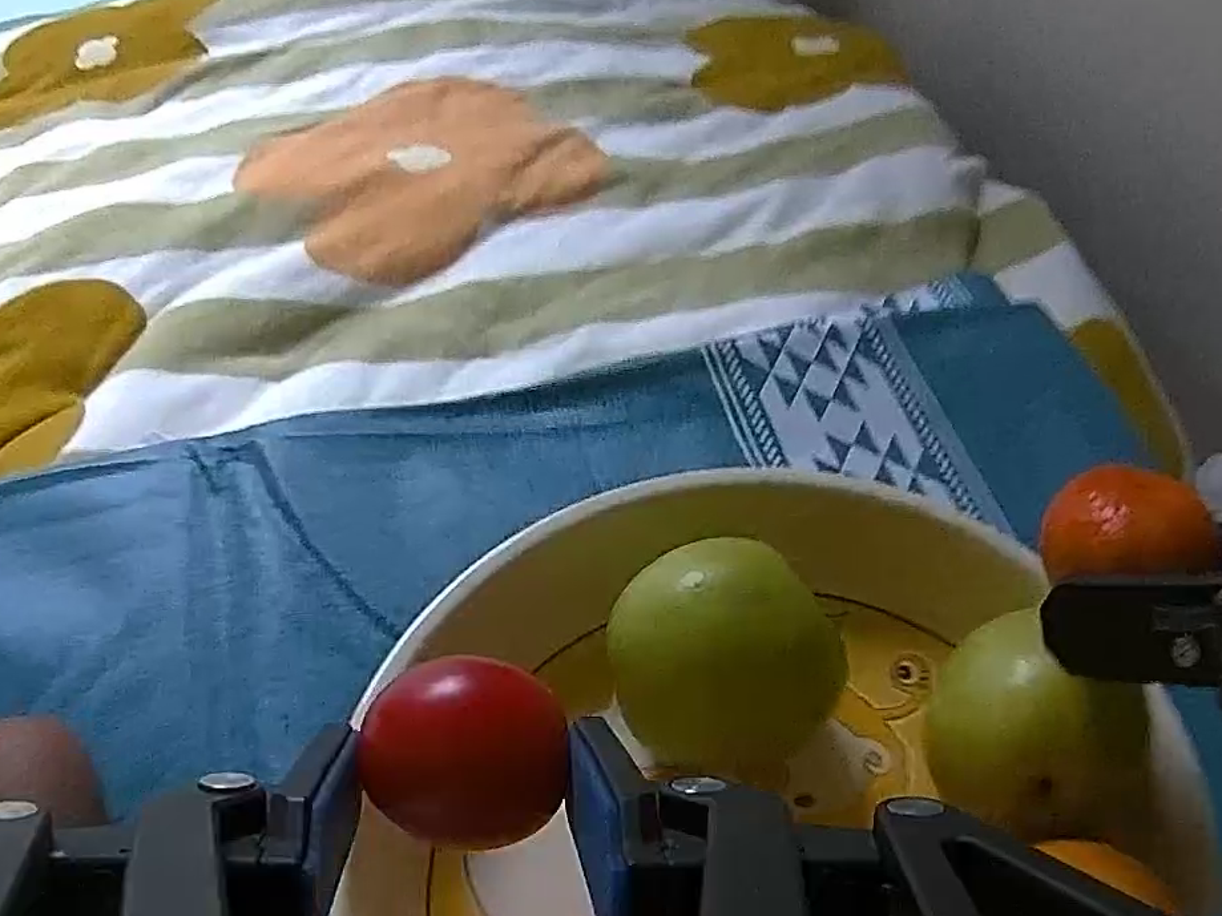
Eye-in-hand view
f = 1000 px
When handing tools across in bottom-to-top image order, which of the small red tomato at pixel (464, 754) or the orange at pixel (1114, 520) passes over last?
The orange

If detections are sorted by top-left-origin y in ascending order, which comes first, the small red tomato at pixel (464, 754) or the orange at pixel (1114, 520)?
The orange

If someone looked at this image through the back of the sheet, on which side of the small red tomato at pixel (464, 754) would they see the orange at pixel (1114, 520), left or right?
Left

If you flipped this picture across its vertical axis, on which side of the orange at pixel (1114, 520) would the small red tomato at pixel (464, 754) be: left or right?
Right

